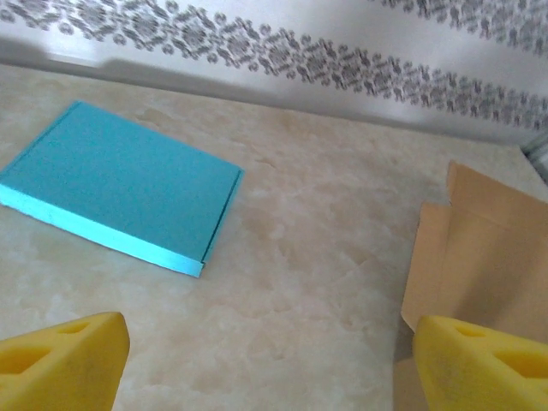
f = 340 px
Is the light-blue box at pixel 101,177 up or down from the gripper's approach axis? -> Down
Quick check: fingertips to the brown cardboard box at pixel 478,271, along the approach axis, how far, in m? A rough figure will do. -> 0.22 m
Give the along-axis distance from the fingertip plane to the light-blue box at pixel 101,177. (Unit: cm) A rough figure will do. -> 23 cm
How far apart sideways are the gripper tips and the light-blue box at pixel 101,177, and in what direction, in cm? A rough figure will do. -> 16 cm to the left
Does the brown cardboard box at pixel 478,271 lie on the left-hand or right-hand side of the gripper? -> Right
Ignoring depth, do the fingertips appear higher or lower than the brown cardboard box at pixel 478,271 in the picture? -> Lower
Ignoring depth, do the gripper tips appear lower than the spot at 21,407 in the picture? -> No
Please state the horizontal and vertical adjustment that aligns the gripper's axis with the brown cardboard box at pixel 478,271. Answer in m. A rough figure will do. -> 0.22 m to the right, then 0.14 m down
